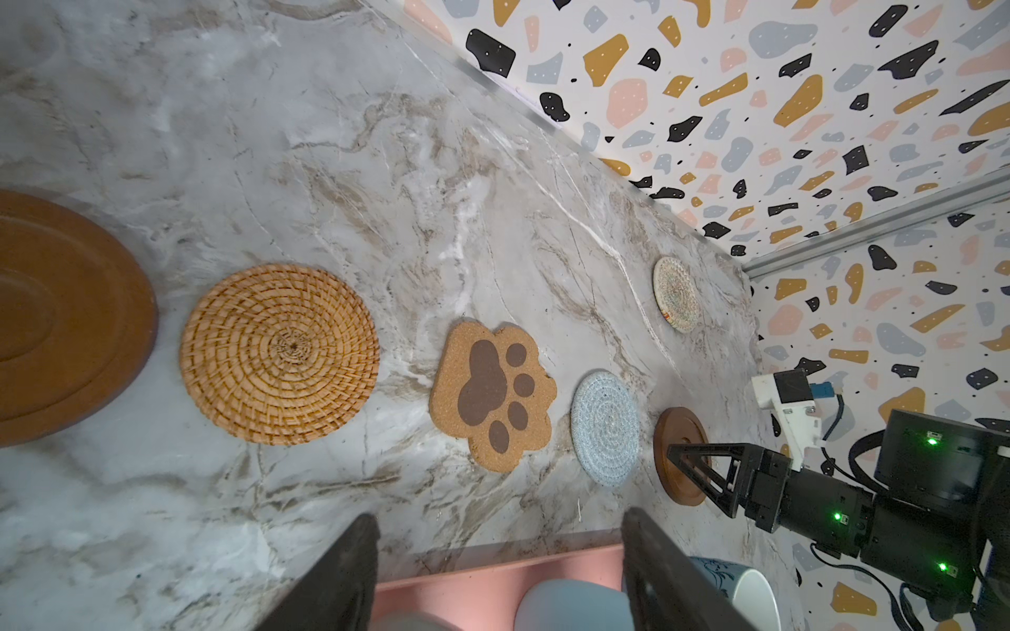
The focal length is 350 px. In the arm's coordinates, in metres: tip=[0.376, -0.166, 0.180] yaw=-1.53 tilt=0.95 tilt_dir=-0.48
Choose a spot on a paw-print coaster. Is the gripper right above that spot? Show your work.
Paw-print coaster: at (496, 390)
Where the gripper would land: (342, 492)
Gap right in the image ≈ 0.113 m
Gap up in the image ≈ 0.068 m
Image right, in the arm's axes = (cos(yaw), sin(yaw)) = (cos(-1.53), sin(-1.53)) = (0.041, -0.999)
Image up, in the arm's axes = (-sin(yaw), cos(yaw)) = (0.999, 0.041)
Move = gap right × image right + gap up × image up = 0.113 × (0.041, -0.999) + 0.068 × (0.999, 0.041) = (0.073, -0.110) m
Goal = tip + move = (0.376, -0.166) + (0.073, -0.110) = (0.449, -0.276) m
Length of the move = √(0.073² + (-0.110)²) = 0.132 m
Lined up (within 0.02 m)? 0.132 ≥ 0.02, so no
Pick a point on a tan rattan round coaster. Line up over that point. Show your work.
Tan rattan round coaster: at (279, 353)
Where the gripper would land: (342, 492)
Gap right in the image ≈ -0.047 m
Gap up in the image ≈ 0.076 m
Image right, in the arm's axes = (cos(yaw), sin(yaw)) = (cos(-1.53), sin(-1.53)) = (0.041, -0.999)
Image up, in the arm's axes = (-sin(yaw), cos(yaw)) = (0.999, 0.041)
Move = gap right × image right + gap up × image up = -0.047 × (0.041, -0.999) + 0.076 × (0.999, 0.041) = (0.074, 0.050) m
Goal = tip + move = (0.376, -0.166) + (0.074, 0.050) = (0.450, -0.116) m
Length of the move = √(0.074² + 0.050²) = 0.089 m
Lined up to begin with (within 0.02 m)? 0.089 ≥ 0.02, so no
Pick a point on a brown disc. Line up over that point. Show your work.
Brown disc: at (79, 309)
Where the gripper would land: (342, 492)
Gap right in the image ≈ -0.132 m
Gap up in the image ≈ 0.083 m
Image right, in the arm's axes = (cos(yaw), sin(yaw)) = (cos(-1.53), sin(-1.53)) = (0.041, -0.999)
Image up, in the arm's axes = (-sin(yaw), cos(yaw)) = (0.999, 0.041)
Move = gap right × image right + gap up × image up = -0.132 × (0.041, -0.999) + 0.083 × (0.999, 0.041) = (0.078, 0.135) m
Goal = tip + move = (0.376, -0.166) + (0.078, 0.135) = (0.454, -0.031) m
Length of the move = √(0.078² + 0.135²) = 0.156 m
Lined up to begin with (within 0.02 m)? 0.156 ≥ 0.02, so no
